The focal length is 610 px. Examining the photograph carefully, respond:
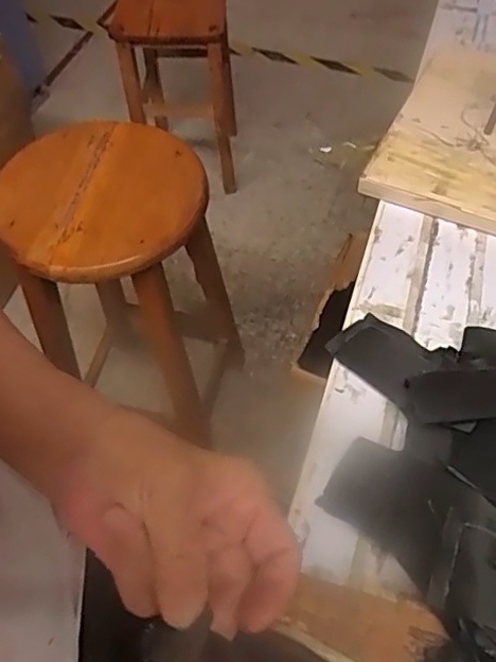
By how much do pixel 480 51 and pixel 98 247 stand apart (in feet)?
1.64

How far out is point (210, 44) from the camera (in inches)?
53.01

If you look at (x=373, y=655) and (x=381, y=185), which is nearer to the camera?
(x=373, y=655)

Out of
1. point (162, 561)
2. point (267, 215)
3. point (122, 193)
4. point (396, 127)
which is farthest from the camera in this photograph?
point (267, 215)

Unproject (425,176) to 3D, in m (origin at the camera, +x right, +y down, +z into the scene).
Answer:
(0.157, -0.137, 0.533)

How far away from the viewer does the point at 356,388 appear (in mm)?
434

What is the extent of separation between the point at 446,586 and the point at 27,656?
21.4 cm

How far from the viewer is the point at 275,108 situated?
2074 millimetres

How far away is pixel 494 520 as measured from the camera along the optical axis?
1.063 feet

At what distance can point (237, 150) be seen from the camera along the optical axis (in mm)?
1872

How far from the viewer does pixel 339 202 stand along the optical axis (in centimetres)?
169.0

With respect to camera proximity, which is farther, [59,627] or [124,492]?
[59,627]

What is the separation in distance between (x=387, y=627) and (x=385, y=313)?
0.731ft

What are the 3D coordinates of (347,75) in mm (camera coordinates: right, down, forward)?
(344, -884, 2086)

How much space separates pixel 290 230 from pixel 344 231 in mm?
144

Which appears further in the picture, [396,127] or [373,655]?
[396,127]

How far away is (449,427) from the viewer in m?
0.38

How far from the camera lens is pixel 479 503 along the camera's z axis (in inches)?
13.08

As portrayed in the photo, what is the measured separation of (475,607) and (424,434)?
0.359 feet

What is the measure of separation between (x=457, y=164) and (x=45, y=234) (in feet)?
1.63

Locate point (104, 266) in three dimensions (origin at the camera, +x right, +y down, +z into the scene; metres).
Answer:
(-0.172, -0.077, 0.734)

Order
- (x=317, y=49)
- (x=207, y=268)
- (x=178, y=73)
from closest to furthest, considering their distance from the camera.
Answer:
1. (x=207, y=268)
2. (x=178, y=73)
3. (x=317, y=49)

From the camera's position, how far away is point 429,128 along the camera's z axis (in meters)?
0.57
